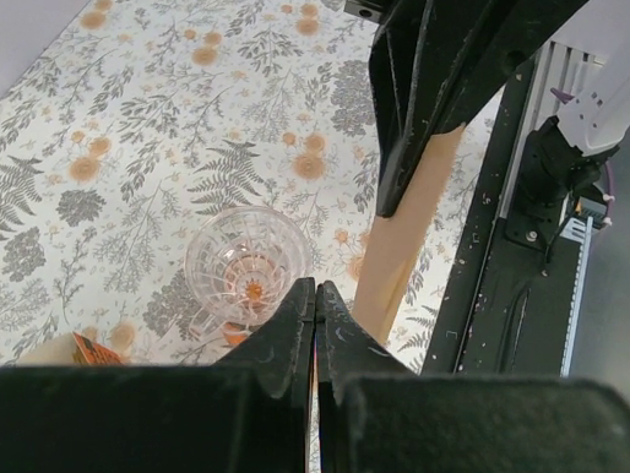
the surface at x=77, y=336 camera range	18 in
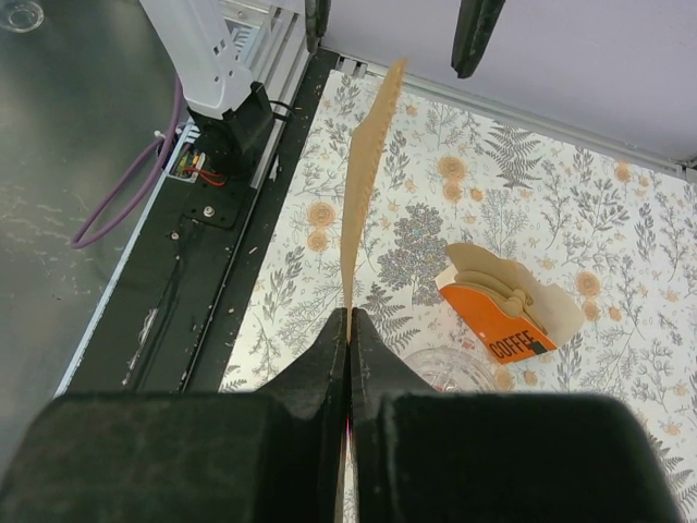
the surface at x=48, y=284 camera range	20 in
